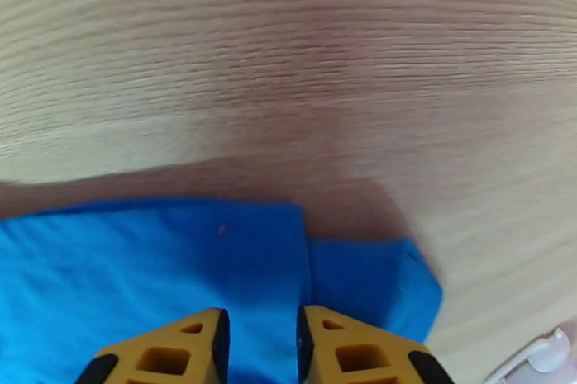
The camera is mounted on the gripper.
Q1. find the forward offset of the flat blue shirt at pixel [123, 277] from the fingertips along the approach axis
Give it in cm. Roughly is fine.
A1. To be level with the flat blue shirt at pixel [123, 277], the gripper must still advance 2 centimetres.

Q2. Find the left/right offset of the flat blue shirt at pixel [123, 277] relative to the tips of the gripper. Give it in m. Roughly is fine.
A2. The side-to-side move that centers the gripper on the flat blue shirt at pixel [123, 277] is 0.05 metres to the left.

